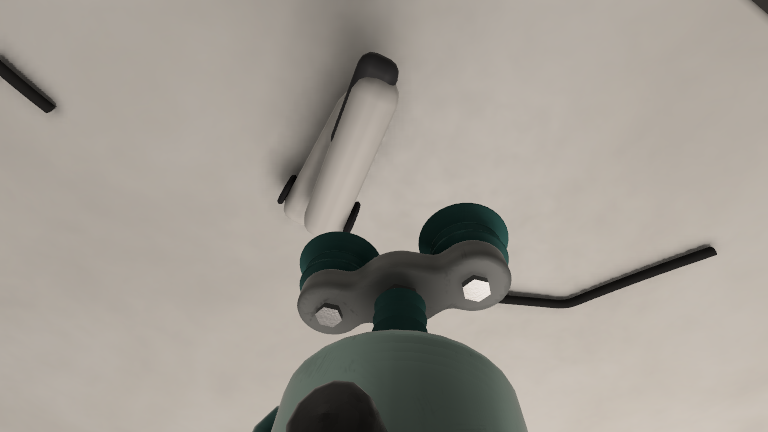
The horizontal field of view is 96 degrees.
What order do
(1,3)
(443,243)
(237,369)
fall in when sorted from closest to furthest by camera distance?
(443,243) → (1,3) → (237,369)

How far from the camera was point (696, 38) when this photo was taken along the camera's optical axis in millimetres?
326

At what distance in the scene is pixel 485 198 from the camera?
0.413m

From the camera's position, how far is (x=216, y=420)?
65.0cm

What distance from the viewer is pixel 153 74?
1.187 ft

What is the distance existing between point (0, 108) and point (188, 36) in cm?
24.4

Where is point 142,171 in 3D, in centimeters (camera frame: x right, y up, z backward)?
(-28.9, 5.3, -41.5)

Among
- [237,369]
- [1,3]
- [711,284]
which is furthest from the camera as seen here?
[237,369]

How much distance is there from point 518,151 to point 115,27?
1.417 ft

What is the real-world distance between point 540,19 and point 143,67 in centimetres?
39.8

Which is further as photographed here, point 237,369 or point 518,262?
point 237,369

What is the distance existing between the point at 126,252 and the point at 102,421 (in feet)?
1.445

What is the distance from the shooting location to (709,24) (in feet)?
1.051

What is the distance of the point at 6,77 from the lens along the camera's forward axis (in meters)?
0.355

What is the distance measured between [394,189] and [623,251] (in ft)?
0.991

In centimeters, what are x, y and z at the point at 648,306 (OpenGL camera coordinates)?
(36.6, -12.5, -47.9)

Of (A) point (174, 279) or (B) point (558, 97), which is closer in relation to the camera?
(B) point (558, 97)

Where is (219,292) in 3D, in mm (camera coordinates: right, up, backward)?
(-237, -110, -500)

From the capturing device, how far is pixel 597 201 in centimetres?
40.9

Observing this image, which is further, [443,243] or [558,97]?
[558,97]

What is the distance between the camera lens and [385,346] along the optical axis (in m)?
0.063

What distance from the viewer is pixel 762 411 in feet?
1.880
